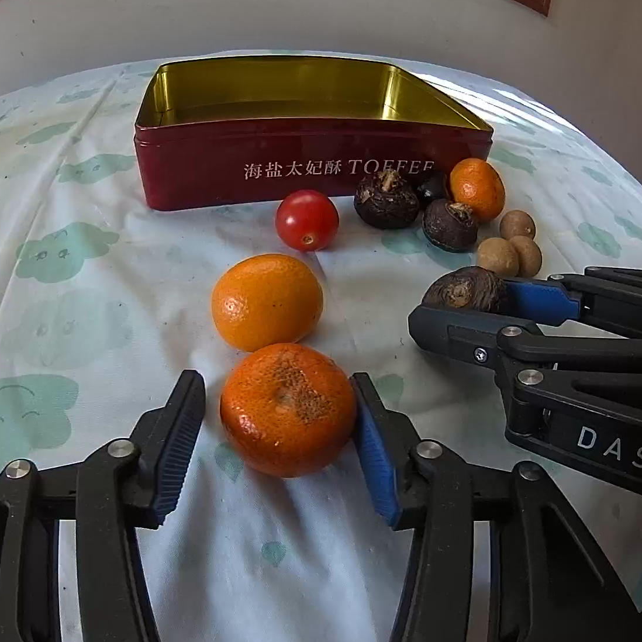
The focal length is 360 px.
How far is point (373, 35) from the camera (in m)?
0.590
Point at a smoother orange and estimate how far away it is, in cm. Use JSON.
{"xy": [266, 301], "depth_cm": 12.2}
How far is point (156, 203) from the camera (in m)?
0.196
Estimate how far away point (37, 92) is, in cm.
41.0
